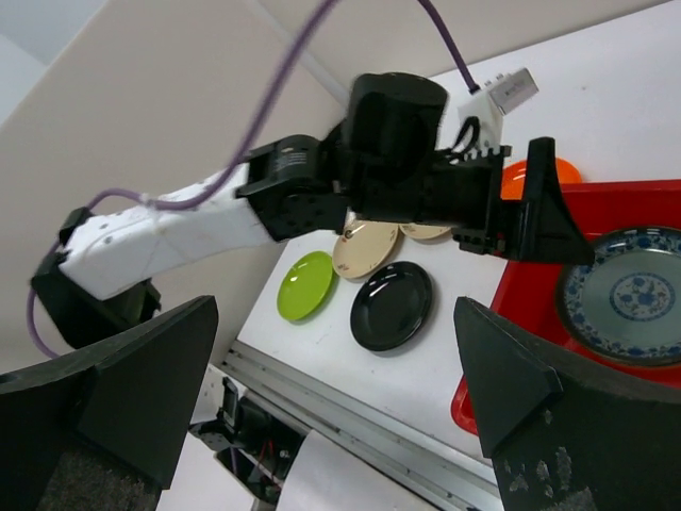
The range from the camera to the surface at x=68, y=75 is 74 cm.
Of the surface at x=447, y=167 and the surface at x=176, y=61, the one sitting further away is the surface at x=176, y=61.
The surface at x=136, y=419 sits 10 cm from the camera.
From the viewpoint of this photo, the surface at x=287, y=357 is 76 cm away.
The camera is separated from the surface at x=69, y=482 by 8 cm.
